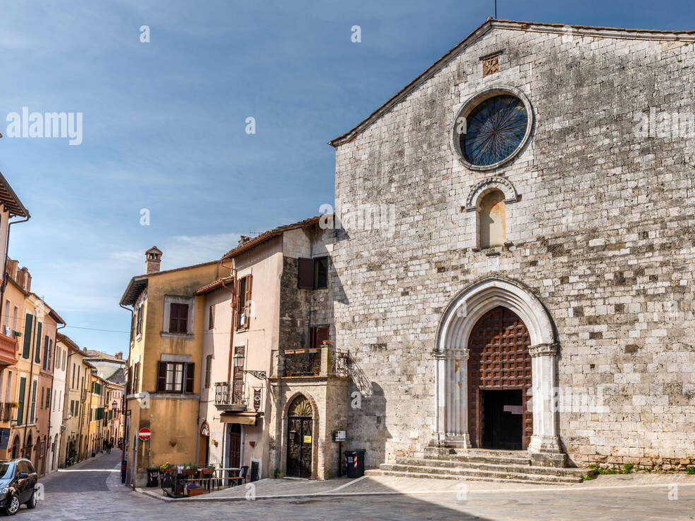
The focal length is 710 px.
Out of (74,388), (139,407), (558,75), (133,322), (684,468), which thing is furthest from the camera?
(74,388)

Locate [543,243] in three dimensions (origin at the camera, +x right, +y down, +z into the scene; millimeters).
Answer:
(5418, -477, 19502)

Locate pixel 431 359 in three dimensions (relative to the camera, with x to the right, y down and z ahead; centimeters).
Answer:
(252, 297, 2134)

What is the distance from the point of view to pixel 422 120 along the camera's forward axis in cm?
2305

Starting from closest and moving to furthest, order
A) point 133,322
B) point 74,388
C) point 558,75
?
1. point 558,75
2. point 133,322
3. point 74,388

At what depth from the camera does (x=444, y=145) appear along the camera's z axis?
73.3 feet

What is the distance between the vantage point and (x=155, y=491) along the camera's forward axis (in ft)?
89.3

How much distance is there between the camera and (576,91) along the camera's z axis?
771 inches

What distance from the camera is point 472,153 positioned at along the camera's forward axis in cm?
2190

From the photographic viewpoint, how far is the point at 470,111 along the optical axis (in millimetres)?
22088

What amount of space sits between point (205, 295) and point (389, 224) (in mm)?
12763

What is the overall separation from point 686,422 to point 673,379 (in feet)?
3.37

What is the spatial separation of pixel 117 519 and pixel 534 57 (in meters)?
16.3

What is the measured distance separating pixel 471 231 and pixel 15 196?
48.9 feet

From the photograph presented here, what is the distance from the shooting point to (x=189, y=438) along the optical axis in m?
31.0

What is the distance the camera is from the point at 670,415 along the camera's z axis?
16.7m

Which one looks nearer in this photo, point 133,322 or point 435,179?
point 435,179

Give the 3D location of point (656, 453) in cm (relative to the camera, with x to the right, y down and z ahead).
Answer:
(729, 455, 1671)

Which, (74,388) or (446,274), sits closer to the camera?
(446,274)

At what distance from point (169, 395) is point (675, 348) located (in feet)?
70.2

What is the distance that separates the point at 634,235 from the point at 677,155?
2220mm

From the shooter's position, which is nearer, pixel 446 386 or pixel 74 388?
pixel 446 386

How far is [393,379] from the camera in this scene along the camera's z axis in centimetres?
2212
